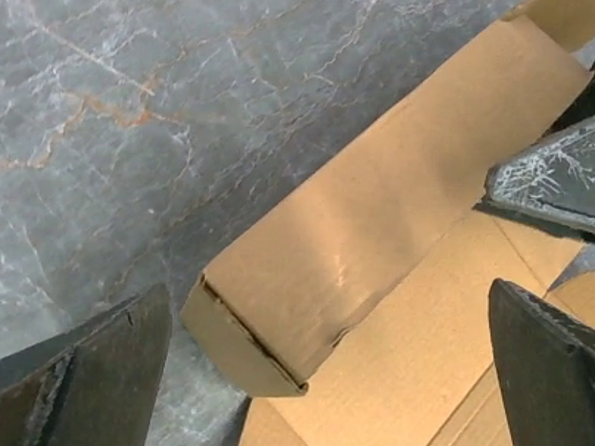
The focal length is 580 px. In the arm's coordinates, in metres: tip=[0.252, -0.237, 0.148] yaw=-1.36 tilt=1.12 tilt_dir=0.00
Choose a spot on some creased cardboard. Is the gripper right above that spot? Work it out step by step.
Creased cardboard: at (315, 265)
Where the gripper would land: (275, 307)
Error right in the picture ≈ 0.013 m
Error up in the picture ≈ 0.015 m
Picture right, in the arm's axes = (cos(yaw), sin(yaw)) = (cos(-1.36), sin(-1.36)) = (0.209, -0.978)
Picture up, in the arm's axes = (-sin(yaw), cos(yaw)) = (0.978, 0.209)
Move = error right · picture right + error up · picture up = 0.013 · (0.209, -0.978) + 0.015 · (0.978, 0.209) = (0.017, -0.010) m
Goal = tip + move = (0.252, -0.237) + (0.017, -0.010) = (0.269, -0.247) m
Distance to move = √(0.017² + (-0.010)²) = 0.01972 m
Lined up (within 0.02 m)? 0.01972 < 0.02, so yes
